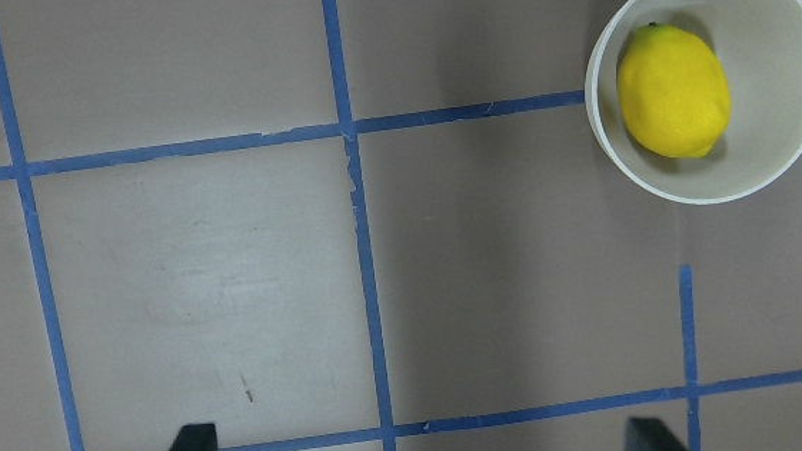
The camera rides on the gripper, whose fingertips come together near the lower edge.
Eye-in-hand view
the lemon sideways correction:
Right: 0.184 m.
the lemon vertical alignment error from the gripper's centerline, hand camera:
Up: 0.092 m.
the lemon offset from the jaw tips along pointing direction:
0.279 m.
